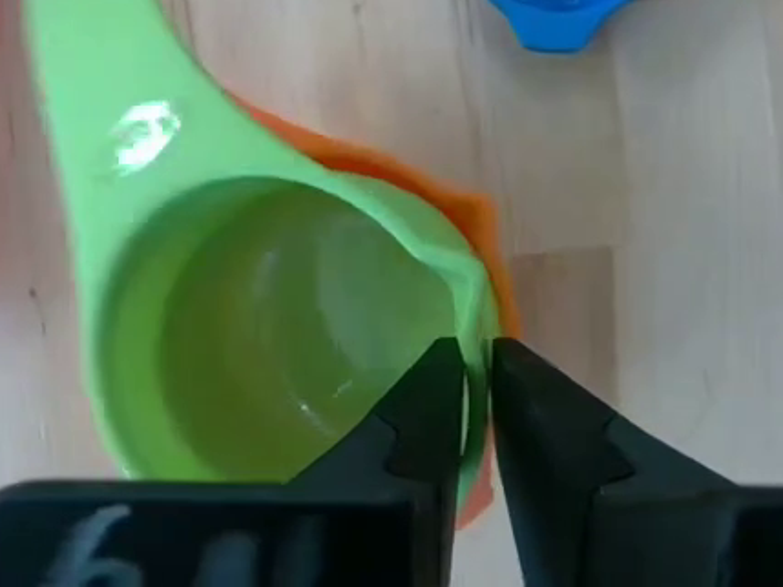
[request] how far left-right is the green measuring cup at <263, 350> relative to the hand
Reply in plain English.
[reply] Best guess: 4.9 centimeters to the left.
